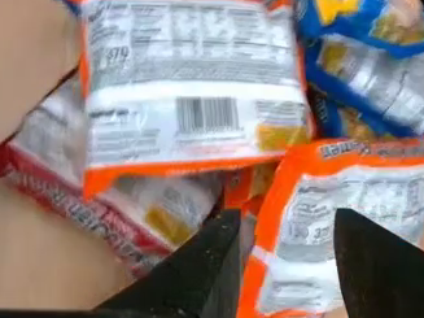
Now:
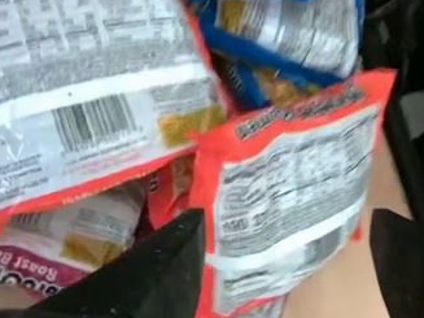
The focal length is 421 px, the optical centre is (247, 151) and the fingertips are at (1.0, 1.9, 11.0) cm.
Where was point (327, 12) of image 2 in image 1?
[416, 73]
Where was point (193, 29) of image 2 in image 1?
[299, 61]
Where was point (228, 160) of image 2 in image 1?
[307, 173]
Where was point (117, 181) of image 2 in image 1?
[212, 166]
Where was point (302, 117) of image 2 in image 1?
[377, 155]
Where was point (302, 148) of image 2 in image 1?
[371, 183]
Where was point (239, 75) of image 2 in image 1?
[326, 109]
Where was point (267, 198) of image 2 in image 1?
[331, 216]
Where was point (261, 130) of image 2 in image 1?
[340, 155]
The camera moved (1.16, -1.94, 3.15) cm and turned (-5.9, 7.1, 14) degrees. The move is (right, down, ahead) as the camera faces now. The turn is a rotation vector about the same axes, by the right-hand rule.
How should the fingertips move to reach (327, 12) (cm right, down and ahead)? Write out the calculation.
Same point in image 1: (416, 73)
Lens distortion: small
Corrected for the turn = (416, 73) rotated by (5.9, -7.1, -14) degrees = (334, -1)
Disparity in y = -1 - 12 = -13 px
Pixels from centre = -1 - 151 = -152 px
Depth = (focal length * move down - pixels from centre * move ahead) / disparity = (421 * (-1.94) - (-152) * 3.15) / (-13) = (-816.74 - (-478.8)) / (-13) = -337.94 / (-13) = 26.0 cm
Right of the camera = (x - centre x) * depth / focal length = (327 - 247) * 26.0 / 421 = 4.9 cm
Down from the camera = (y - centre y) * depth / focal length = (12 - 151) * 26.0 / 421 = -8.6 cm
Offset = (right, down, depth) - fingertips = (4.9, -8.6, 26.0) - (1.0, 1.9, 11.0) = (3.9, -10.5, 15.0) cm
Is that point where the fingertips would close? no
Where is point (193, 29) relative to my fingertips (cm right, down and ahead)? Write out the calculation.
Same point in image 1: (299, 61)
Lens distortion: small
Corrected for the turn = (299, 61) rotated by (5.9, -7.1, -14) degrees = (219, 11)
Disparity in x = 219 - 193 = 26 px
Pixels from centre = 219 - 247 = -28 px
Depth = (focal length * move right - pixels from centre * move ahead) / disparity = (421 * 1.16 - (-28) * 3.15) / 26 = (488.36 - (-88.2)) / 26 = 576.56 / 26 = 22.2 cm
Right of the camera = (x - centre x) * depth / focal length = (193 - 247) * 22.2 / 421 = -2.8 cm
Down from the camera = (y - centre y) * depth / focal length = (29 - 151) * 22.2 / 421 = -6.4 cm
Offset = (right, down, depth) - fingertips = (-2.8, -6.4, 22.2) - (1.0, 1.9, 11.0) = (-3.8, -8.3, 11.2) cm
Is that point where the fingertips would close? no
